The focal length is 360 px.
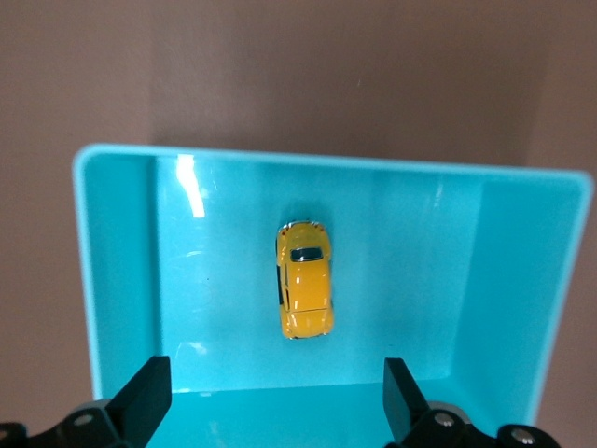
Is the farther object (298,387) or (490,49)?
(298,387)

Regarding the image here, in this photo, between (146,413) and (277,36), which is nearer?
(146,413)

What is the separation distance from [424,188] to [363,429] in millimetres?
223

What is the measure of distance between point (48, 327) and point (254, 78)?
10.69 inches

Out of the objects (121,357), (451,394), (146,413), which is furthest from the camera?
(451,394)

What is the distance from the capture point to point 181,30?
10.60 inches

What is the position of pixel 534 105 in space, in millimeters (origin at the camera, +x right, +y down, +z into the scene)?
(212, -111, 326)

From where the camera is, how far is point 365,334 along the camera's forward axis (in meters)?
0.355

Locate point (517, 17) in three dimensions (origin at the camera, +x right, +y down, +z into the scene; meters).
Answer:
(0.183, -0.179, 0.305)

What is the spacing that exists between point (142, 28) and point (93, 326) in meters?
0.212

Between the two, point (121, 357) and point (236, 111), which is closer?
point (121, 357)

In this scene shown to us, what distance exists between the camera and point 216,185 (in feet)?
0.979

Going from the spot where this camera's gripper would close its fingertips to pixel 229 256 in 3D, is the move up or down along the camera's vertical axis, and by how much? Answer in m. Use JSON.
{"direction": "up", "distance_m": 0.038}

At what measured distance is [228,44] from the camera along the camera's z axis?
27.6 cm

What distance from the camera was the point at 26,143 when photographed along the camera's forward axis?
0.271m

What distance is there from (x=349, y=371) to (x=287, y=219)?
0.170 metres

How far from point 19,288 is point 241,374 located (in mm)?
203

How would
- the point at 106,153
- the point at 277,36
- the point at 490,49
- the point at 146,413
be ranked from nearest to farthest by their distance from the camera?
1. the point at 146,413
2. the point at 106,153
3. the point at 277,36
4. the point at 490,49

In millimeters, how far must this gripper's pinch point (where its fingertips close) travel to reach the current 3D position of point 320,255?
130

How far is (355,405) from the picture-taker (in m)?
0.344

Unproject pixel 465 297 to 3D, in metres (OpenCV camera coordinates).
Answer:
(0.165, 0.069, 0.360)

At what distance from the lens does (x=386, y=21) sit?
0.290m

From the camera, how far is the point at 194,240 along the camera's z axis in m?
0.307

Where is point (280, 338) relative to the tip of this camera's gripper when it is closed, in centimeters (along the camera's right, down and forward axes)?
(-1.0, 4.2, 17.8)

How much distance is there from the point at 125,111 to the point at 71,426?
9.38 inches

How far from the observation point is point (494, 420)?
32.1 cm

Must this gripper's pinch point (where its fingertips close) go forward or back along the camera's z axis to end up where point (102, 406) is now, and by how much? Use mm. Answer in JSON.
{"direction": "back", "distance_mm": 44}
